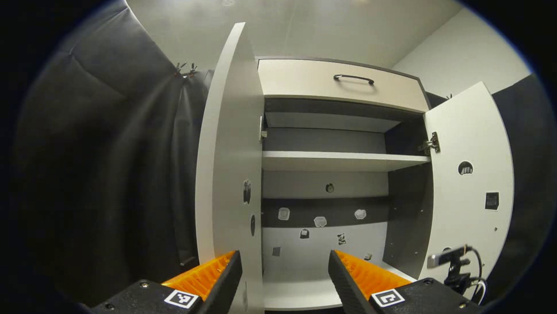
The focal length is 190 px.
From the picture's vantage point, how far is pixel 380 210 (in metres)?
0.629

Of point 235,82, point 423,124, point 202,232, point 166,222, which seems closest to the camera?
point 202,232

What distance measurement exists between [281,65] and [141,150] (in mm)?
600

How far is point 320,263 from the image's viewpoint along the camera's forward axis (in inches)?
23.03

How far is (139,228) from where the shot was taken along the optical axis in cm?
47.1

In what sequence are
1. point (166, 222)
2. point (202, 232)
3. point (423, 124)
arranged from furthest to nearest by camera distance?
point (166, 222) > point (423, 124) > point (202, 232)

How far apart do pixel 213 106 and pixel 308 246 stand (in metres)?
0.649

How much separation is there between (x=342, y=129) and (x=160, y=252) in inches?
36.60

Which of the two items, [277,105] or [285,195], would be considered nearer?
[277,105]

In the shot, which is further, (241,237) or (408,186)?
(408,186)

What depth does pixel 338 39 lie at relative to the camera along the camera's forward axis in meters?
1.474

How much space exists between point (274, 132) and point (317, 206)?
0.362 metres

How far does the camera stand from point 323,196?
2.148 ft

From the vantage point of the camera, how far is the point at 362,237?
0.606 metres

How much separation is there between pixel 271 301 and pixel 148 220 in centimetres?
54.4

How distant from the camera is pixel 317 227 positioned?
0.623m

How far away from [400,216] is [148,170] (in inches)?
38.63

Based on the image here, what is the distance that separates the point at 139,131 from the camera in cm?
55.6

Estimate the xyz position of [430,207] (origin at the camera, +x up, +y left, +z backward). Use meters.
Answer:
(-0.158, -0.454, -0.389)

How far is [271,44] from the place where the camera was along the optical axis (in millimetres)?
1643

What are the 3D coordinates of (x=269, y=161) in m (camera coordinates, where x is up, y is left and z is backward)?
(-0.012, 0.024, -0.486)

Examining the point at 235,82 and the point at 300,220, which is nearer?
the point at 235,82

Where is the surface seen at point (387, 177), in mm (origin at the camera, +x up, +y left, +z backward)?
(-89, -449, -659)
